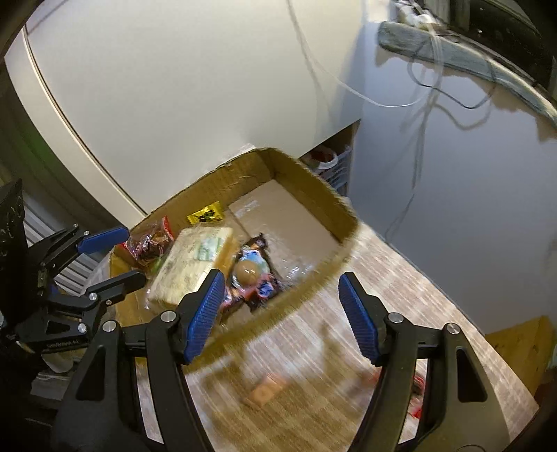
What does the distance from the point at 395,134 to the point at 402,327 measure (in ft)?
1.997

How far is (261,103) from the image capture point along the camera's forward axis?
0.354 m

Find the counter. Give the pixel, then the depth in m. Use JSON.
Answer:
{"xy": [400, 278], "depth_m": 0.206}

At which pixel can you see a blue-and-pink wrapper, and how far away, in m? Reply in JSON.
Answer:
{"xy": [249, 271], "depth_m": 0.202}

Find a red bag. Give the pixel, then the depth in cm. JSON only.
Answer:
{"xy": [150, 243], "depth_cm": 22.2}

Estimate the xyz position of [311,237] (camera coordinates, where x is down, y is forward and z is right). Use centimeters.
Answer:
(2.1, 24.8, 3.7)

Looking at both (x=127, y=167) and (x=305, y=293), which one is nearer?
(x=305, y=293)

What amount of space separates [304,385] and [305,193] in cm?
21.8

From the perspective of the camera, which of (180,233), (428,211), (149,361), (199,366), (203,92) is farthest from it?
(428,211)

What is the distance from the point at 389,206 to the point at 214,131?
659mm

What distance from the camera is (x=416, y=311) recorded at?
18.1cm

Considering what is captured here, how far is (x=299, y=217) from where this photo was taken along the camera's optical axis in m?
0.266

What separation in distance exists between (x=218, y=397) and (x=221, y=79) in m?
0.427

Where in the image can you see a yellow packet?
(205,217)

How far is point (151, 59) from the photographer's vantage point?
18.6 cm

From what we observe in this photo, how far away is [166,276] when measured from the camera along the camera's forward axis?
20.0cm

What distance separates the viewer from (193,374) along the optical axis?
0.583ft

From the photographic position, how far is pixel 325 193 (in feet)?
0.702

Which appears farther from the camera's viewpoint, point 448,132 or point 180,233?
point 448,132

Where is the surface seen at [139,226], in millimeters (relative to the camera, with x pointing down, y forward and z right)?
(10, 231, -179)

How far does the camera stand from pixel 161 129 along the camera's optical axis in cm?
26.7
